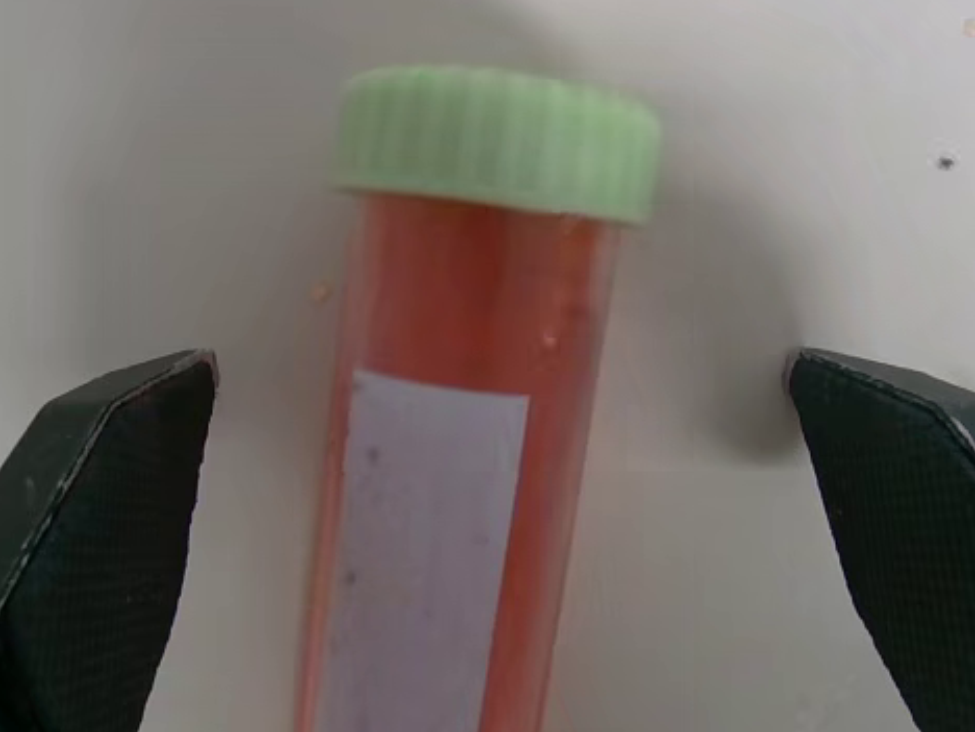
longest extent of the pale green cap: 1.4 inches
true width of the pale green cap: 0.5 inches
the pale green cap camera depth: 3.1 inches
